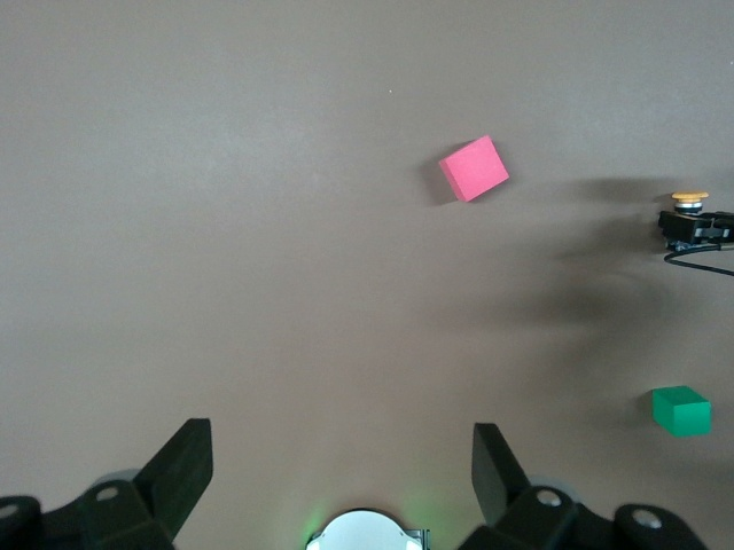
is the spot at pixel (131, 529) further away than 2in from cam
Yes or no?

Yes.

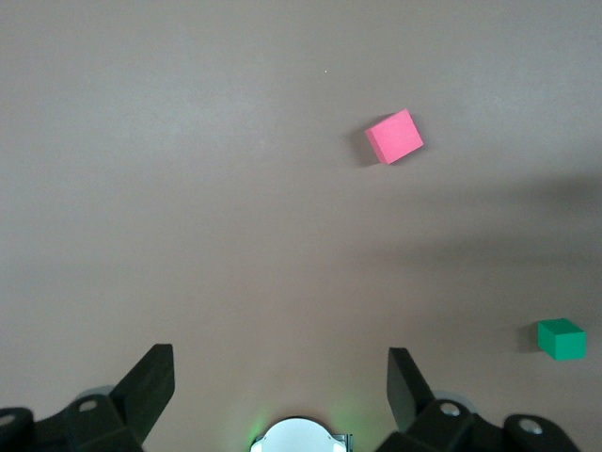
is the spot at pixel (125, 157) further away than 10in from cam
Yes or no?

Yes.

